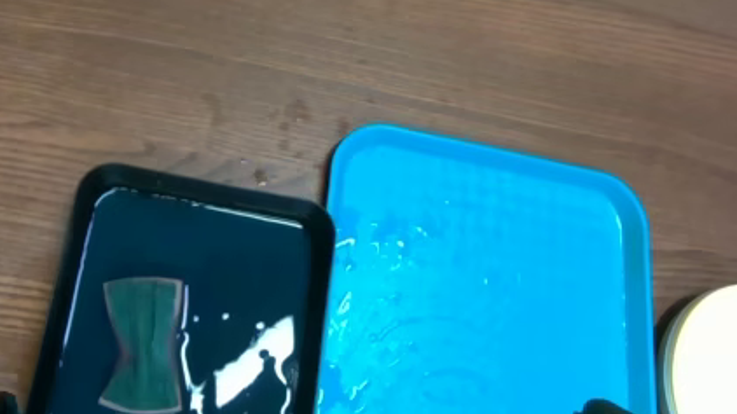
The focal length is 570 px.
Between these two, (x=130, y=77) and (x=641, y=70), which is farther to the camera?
(x=641, y=70)

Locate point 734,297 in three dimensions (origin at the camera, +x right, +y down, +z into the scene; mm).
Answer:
(329, 83, 552)

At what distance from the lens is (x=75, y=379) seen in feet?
1.198

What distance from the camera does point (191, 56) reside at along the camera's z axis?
46.6 cm

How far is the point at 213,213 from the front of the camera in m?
0.428

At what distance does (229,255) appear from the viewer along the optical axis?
424mm

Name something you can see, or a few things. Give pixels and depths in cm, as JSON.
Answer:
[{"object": "green sponge", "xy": [144, 343], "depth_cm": 36.8}]

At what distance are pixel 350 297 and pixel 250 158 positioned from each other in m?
0.139

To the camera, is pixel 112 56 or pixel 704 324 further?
pixel 704 324

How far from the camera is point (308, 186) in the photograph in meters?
0.468

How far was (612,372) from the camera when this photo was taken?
512 mm

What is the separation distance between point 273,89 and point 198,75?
0.210ft

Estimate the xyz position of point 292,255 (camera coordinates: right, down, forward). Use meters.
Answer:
(-0.060, 0.038, 0.440)

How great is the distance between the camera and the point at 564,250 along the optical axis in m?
0.530

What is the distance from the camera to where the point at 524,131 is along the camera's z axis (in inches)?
21.91

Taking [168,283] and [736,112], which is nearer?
[168,283]

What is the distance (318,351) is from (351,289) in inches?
2.55

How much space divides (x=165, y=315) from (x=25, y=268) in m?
0.110
